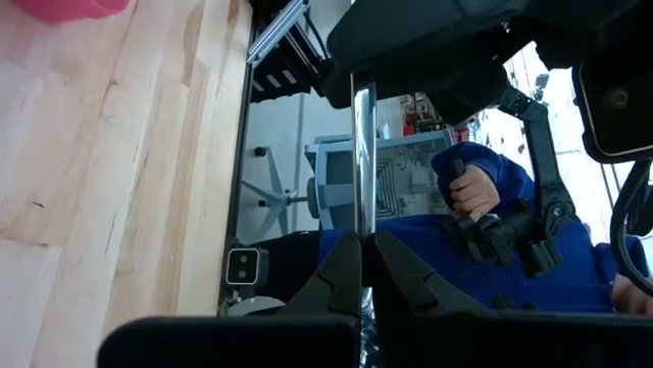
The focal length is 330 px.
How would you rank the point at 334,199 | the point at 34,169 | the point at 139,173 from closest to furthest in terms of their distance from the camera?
the point at 34,169 < the point at 139,173 < the point at 334,199

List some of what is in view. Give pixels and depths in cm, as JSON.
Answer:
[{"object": "thin shiny metal rod", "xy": [363, 153], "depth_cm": 10.4}]

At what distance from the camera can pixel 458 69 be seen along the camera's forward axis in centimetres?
13.8

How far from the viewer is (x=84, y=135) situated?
27.8 cm

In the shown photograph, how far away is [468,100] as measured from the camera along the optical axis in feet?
0.504

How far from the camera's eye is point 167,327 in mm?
35

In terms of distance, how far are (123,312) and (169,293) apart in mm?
51

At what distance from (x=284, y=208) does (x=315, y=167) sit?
438 millimetres

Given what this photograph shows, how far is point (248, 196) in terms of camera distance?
1797mm

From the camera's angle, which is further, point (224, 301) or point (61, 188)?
point (224, 301)

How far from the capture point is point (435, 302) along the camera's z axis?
0.062m

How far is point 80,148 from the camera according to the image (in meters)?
0.273

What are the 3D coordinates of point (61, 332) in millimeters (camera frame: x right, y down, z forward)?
(-202, 110, 247)

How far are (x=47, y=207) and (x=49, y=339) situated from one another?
0.097 m

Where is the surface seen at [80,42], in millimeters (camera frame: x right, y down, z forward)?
(-215, -125, 283)

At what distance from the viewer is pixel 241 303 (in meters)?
0.415

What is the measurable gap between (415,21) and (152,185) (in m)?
0.323
